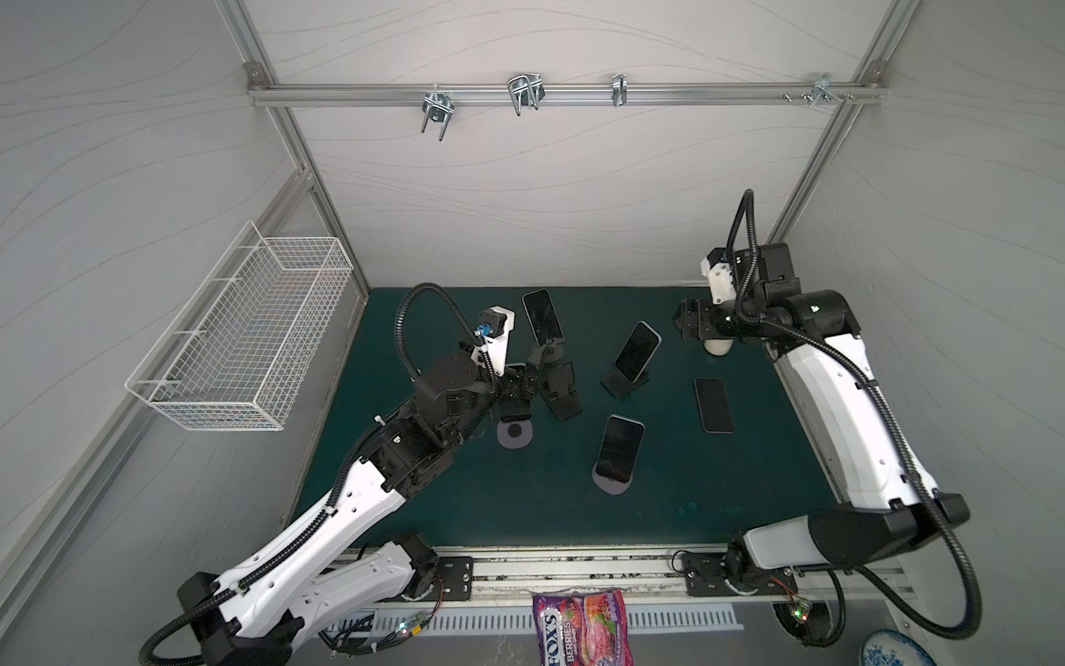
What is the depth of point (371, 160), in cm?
94.7
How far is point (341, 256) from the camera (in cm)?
79.7
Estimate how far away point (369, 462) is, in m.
0.47
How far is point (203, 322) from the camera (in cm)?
63.4
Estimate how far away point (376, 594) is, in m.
0.58
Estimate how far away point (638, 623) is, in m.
0.71
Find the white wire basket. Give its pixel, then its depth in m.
(238, 351), 0.696 m
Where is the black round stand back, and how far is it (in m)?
(550, 356), 1.092 m
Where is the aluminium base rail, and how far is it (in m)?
(643, 578), 0.769 m
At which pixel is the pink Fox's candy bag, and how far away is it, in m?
(593, 629), 0.678 m
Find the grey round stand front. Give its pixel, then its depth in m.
(615, 487), 0.854 m
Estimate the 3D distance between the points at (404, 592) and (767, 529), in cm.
57.2
